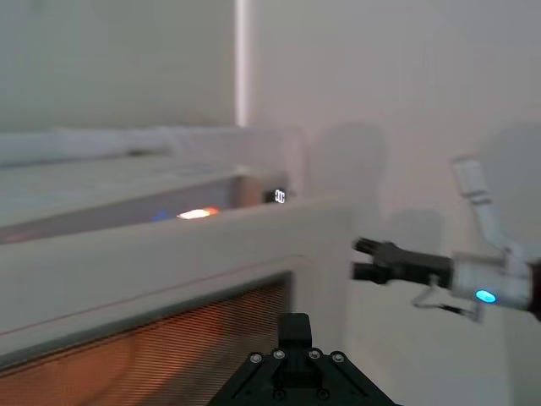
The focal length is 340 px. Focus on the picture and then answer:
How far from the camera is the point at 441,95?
38.60 inches

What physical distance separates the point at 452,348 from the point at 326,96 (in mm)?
870

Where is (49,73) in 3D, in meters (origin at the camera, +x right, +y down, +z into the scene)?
(-0.390, -0.227, 0.579)

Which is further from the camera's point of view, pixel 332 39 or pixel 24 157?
pixel 332 39

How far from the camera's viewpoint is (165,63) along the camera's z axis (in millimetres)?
811

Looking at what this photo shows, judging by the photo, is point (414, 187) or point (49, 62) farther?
point (414, 187)

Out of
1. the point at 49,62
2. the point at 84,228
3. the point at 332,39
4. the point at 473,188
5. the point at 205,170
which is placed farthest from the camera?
the point at 332,39

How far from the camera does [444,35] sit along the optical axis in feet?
3.084

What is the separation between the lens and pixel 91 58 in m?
0.644

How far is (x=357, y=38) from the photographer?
39.94 inches

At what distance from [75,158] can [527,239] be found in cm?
119.2

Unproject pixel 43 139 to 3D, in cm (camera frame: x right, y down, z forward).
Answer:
(-32.0, -8.9, 46.2)

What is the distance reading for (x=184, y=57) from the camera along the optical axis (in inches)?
34.05

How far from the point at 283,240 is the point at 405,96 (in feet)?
2.996

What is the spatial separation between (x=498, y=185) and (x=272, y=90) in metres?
0.764

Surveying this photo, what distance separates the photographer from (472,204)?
373 millimetres

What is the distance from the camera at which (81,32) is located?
622 mm
